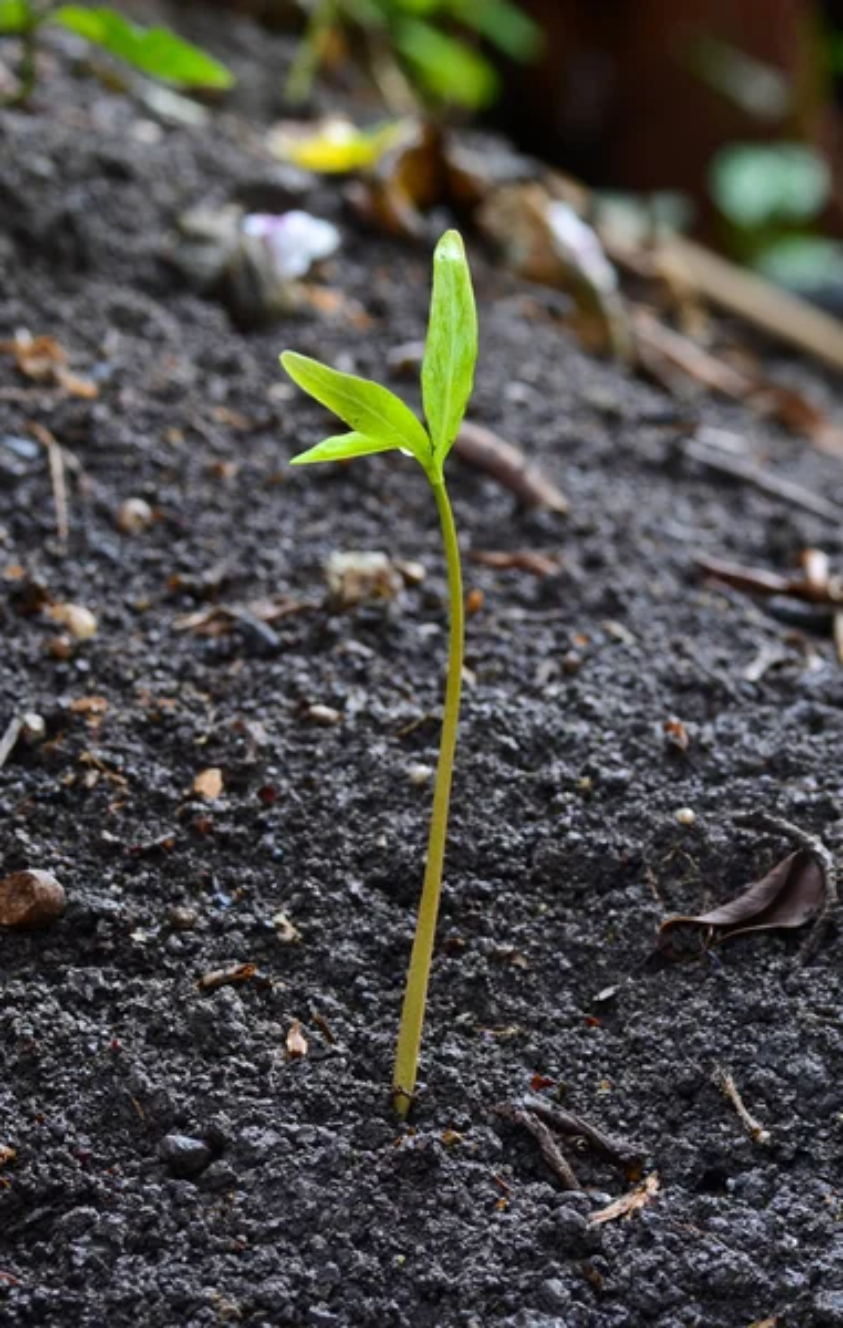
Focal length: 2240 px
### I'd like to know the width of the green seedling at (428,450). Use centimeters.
1.7cm

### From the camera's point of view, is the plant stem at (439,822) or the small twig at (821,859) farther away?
the small twig

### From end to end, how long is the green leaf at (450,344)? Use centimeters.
2.2cm

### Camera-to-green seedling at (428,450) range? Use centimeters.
21.2cm

